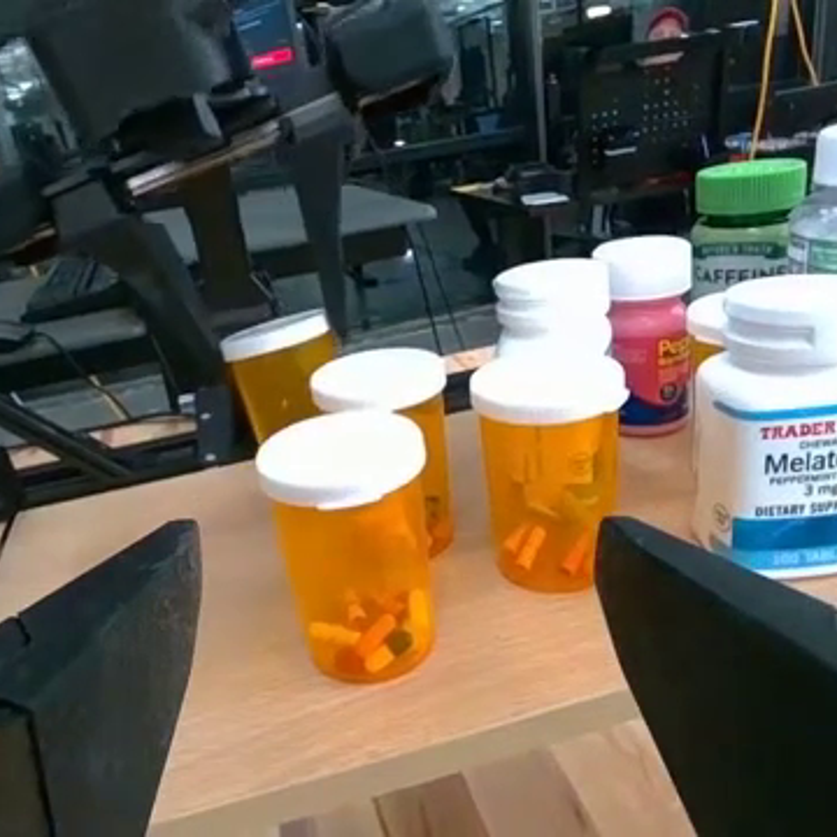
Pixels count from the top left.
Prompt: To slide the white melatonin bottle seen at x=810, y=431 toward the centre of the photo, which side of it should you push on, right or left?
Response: right

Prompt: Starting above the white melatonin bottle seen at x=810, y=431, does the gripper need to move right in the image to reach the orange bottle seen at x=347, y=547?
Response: no

